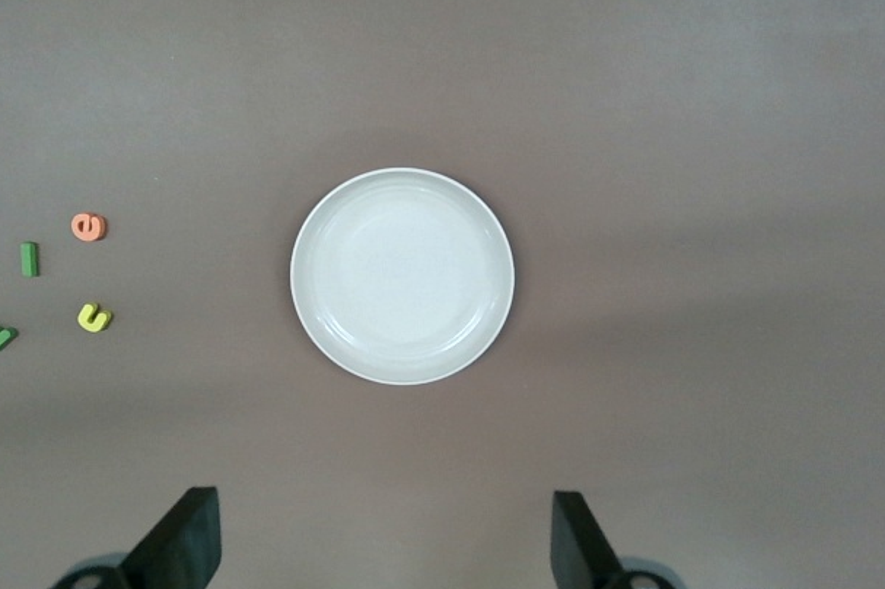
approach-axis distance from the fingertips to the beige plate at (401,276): 36.4 cm
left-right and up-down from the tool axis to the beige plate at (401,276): left: 1.0 cm, up: 3.8 cm
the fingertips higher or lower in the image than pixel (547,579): higher
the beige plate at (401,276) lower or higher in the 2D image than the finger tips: higher
